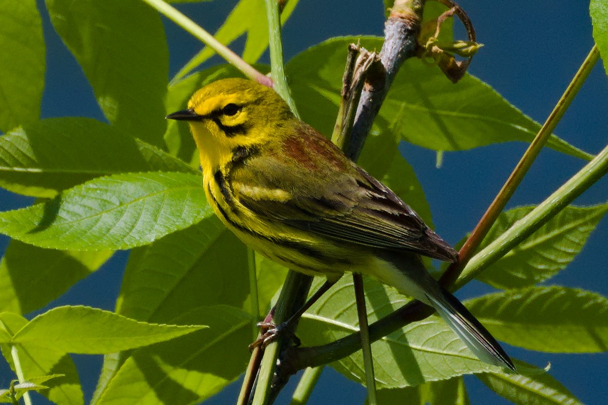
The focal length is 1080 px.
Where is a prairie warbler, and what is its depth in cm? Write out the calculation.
Position in the image: (315, 203)
Edges: (188, 103), (514, 368)
Size in pixels = sqrt((514 - 188)^2 + (368 - 103)^2) = 420 px
Real size: about 11.2 cm
Distance from the camera = focal length * real size / size in pixels = 1080 * 11.2 / 420 = 28.8 cm
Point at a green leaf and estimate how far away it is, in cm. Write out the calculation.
Position in the image: (414, 103)
Edges: (285, 69), (589, 156)
Size in pixels = sqrt((589 - 285)^2 + (156 - 69)^2) = 316 px
Real size: about 8.1 cm
Distance from the camera = focal length * real size / size in pixels = 1080 * 8.1 / 316 = 27.7 cm
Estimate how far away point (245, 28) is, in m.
0.297
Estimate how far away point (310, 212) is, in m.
0.289
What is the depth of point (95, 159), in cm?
24.7
